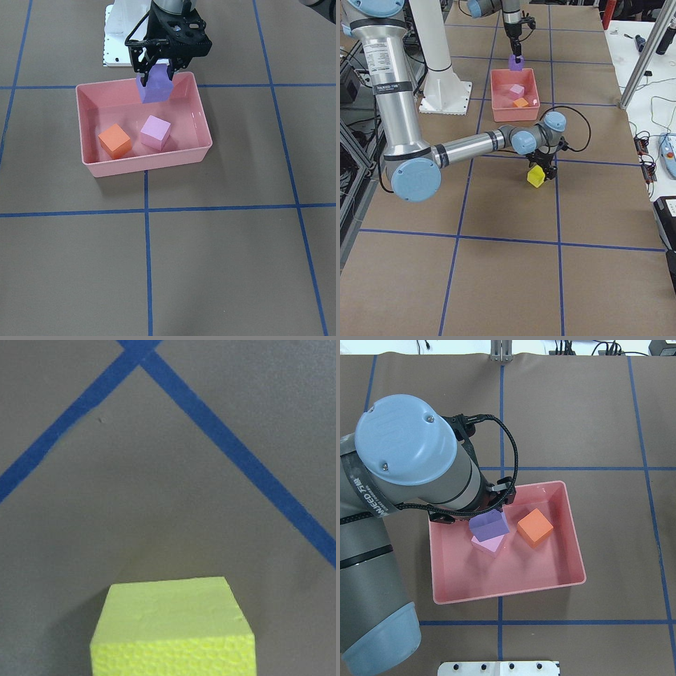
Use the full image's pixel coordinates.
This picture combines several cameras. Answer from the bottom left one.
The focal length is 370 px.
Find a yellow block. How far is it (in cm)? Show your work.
Pixel: (171, 634)
Opposite edges: (95, 631), (252, 631)
Size in the image = 252 − 95 = 157 px
Actual size ≈ 5.9 cm
Distance = focal length × actual size ÷ size in the image = 370 × 5.9 ÷ 157 = 13.9 cm
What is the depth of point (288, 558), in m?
0.19
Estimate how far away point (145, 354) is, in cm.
18.2
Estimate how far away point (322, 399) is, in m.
0.18
